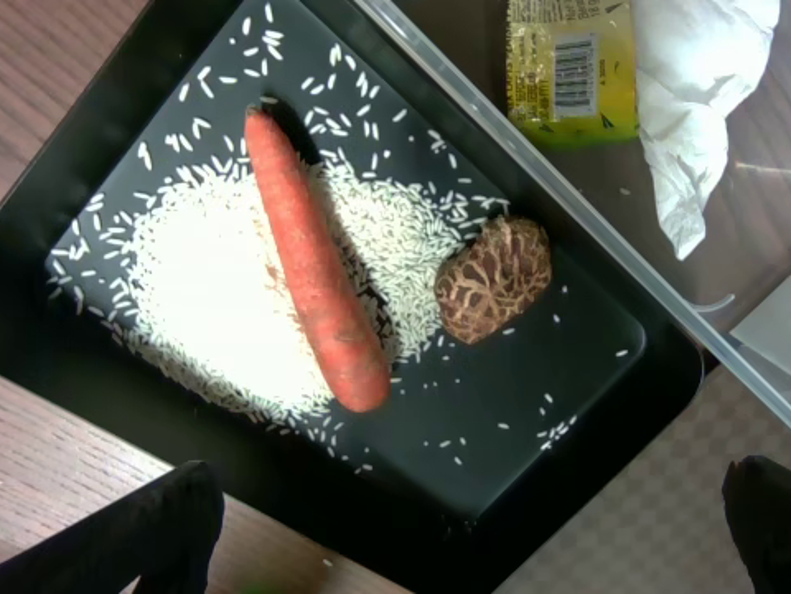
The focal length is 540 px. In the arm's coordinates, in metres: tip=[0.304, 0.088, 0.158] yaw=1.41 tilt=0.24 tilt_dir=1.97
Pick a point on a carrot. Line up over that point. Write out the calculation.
Carrot: at (333, 320)
Spot straight below the gripper: (400, 255)
Offset right in the image ≈ -0.030 m
Offset up in the image ≈ -0.021 m
Image right, in the arm's axes = (cos(yaw), sin(yaw)) = (cos(1.41), sin(1.41)) = (0.160, 0.987)
Image up, in the arm's axes = (-sin(yaw), cos(yaw)) = (-0.987, 0.160)
Move = offset right · image right + offset up · image up = -0.030 · (0.160, 0.987) + (-0.021) · (-0.987, 0.160) = (0.016, -0.033) m
Target = tip + move = (0.304, 0.088) + (0.016, -0.033) = (0.320, 0.055) m
Distance to move = √(0.016² + (-0.033)²) = 0.037 m
Already lined up (within 0.02 m)? 0.037 ≥ 0.02, so no
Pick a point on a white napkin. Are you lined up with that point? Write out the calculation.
White napkin: at (704, 38)
Spot straight below the gripper: (400, 255)
Offset right in the image ≈ 0.125 m
Offset up in the image ≈ 0.094 m
Image right, in the arm's axes = (cos(yaw), sin(yaw)) = (cos(1.41), sin(1.41)) = (0.160, 0.987)
Image up, in the arm's axes = (-sin(yaw), cos(yaw)) = (-0.987, 0.160)
Move = offset right · image right + offset up · image up = 0.125 · (0.160, 0.987) + 0.094 · (-0.987, 0.160) = (-0.073, 0.138) m
Target = tip + move = (0.304, 0.088) + (-0.073, 0.138) = (0.231, 0.226) m
Distance to move = √((-0.073)² + 0.138²) = 0.156 m
Lined up (within 0.02 m)? 0.156 ≥ 0.02, so no
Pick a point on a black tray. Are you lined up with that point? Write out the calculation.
Black tray: at (440, 522)
Spot straight below the gripper: (400, 255)
Offset right in the image ≈ 0.019 m
Offset up in the image ≈ -0.161 m
Image right, in the arm's axes = (cos(yaw), sin(yaw)) = (cos(1.41), sin(1.41)) = (0.160, 0.987)
Image up, in the arm's axes = (-sin(yaw), cos(yaw)) = (-0.987, 0.160)
Move = offset right · image right + offset up · image up = 0.019 · (0.160, 0.987) + (-0.161) · (-0.987, 0.160) = (0.162, -0.007) m
Target = tip + move = (0.304, 0.088) + (0.162, -0.007) = (0.466, 0.081) m
Distance to move = √(0.162² + (-0.007)²) = 0.162 m
Lined up (within 0.02 m)? 0.162 ≥ 0.02, so no
